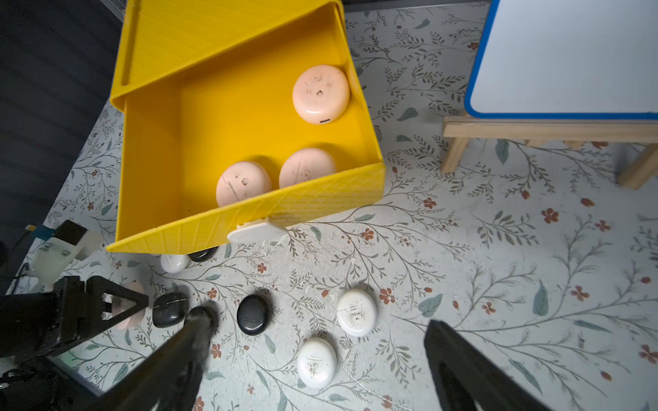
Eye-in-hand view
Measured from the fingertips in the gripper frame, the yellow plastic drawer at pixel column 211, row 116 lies 0.113 m left, 0.055 m up and 0.186 m forward.
